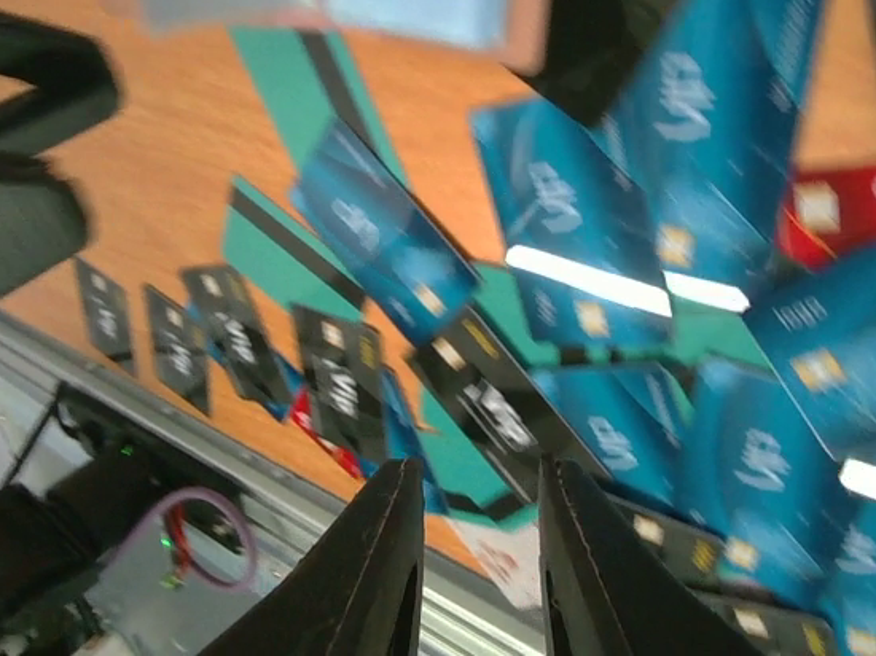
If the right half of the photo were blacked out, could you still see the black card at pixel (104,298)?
yes
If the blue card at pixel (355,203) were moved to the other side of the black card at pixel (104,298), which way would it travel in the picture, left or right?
left
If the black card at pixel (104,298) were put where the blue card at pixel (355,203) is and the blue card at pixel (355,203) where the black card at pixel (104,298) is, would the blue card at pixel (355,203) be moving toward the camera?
no
